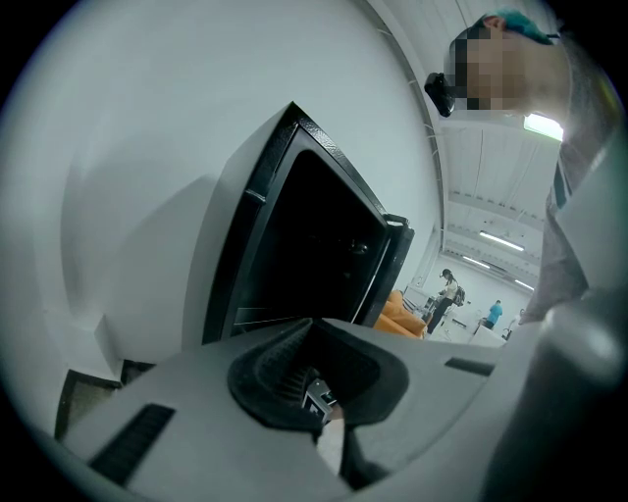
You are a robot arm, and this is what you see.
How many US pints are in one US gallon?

8 pints

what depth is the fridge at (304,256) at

about 0.523 m

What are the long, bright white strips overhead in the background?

Ceiling lights

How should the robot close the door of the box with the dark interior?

Push the door slowly and gently, keeping the gripper clear of the frame.

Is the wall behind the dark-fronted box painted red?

No, the wall is white.

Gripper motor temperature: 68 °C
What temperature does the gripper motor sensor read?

68 °C

